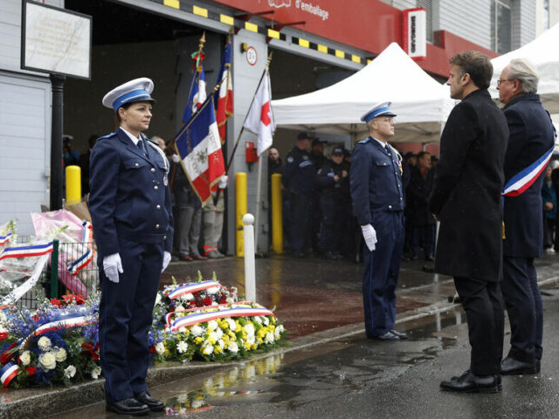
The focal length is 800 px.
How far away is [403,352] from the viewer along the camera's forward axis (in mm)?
6918

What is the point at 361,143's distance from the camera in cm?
769

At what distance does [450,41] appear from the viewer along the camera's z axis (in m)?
22.2

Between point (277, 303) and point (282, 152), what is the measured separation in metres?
12.0

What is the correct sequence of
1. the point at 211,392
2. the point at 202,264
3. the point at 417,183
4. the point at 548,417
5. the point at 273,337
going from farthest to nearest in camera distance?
the point at 417,183 → the point at 202,264 → the point at 273,337 → the point at 211,392 → the point at 548,417

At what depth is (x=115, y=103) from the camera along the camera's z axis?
522 cm

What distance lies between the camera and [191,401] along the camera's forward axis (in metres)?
5.43

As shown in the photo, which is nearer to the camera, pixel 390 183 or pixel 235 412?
pixel 235 412

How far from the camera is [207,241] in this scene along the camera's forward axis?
13.7m

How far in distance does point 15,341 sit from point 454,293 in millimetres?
6534

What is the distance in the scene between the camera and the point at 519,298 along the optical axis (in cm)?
602

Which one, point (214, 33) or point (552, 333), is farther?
point (214, 33)

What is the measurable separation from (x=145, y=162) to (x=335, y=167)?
33.0ft

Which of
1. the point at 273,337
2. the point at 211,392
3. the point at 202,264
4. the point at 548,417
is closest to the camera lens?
the point at 548,417

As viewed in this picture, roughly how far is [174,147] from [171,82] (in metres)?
6.53

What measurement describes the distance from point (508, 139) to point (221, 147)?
7.61 m

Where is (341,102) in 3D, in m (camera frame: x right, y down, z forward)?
(0.98, -1.70, 12.71)

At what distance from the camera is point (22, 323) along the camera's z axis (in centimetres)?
570

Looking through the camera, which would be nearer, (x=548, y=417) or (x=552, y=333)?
(x=548, y=417)

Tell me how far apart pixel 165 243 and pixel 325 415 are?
1.56 m

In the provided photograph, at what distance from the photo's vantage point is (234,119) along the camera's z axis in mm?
14406

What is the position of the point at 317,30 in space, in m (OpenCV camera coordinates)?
(0.78, -3.67, 16.34)

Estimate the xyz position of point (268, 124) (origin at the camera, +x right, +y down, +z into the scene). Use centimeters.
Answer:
(-19, -146, 1374)
